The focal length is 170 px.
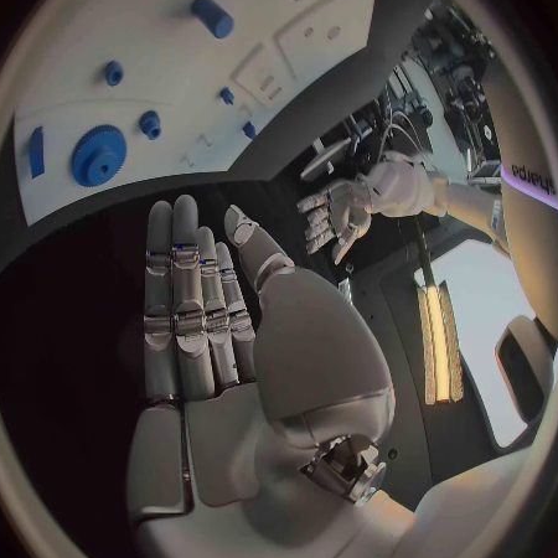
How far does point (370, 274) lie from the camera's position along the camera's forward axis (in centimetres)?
268.5

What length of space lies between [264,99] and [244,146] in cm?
13.1

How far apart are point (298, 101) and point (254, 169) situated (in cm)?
26.2

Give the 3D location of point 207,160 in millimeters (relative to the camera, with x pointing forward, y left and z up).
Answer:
(277, 136, 187)

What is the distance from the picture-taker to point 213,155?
277 mm

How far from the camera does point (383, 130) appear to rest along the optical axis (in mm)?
597

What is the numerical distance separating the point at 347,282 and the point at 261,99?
298.3 cm

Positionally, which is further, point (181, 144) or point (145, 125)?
point (181, 144)

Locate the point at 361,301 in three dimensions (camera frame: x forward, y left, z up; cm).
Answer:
(230.0, -122.1, -26.5)

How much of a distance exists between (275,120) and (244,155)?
10.9 centimetres

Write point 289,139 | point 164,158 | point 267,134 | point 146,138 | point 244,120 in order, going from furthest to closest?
point 289,139 > point 267,134 > point 244,120 > point 164,158 > point 146,138

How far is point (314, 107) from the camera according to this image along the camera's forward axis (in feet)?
1.121

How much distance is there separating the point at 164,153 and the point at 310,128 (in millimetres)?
472

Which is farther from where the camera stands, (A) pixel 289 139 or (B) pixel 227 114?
(A) pixel 289 139

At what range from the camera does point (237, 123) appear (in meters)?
0.238

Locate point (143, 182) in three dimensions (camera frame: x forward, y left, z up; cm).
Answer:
(18.9, 20.7, 12.1)

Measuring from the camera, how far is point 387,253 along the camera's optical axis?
2.704 metres

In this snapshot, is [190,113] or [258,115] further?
[258,115]

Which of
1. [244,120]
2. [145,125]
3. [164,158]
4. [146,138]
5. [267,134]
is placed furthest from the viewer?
[267,134]

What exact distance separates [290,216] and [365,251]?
6.108 feet

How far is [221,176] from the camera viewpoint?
0.391 metres

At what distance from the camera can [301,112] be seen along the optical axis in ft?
1.101

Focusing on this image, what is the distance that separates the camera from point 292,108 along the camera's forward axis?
0.977 ft
